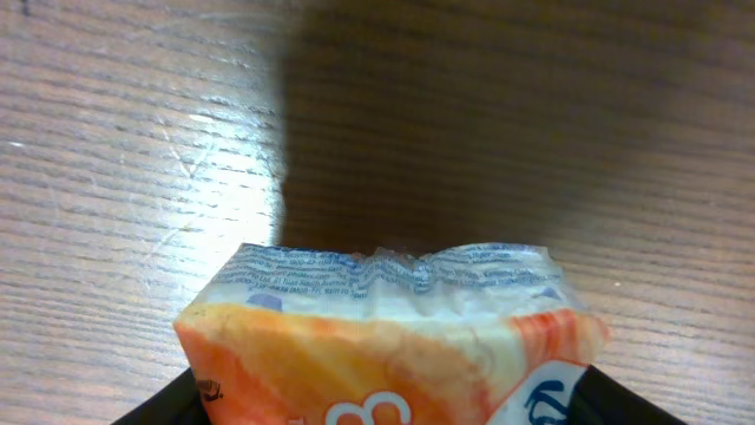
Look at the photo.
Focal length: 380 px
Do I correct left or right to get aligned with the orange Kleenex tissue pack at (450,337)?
Right
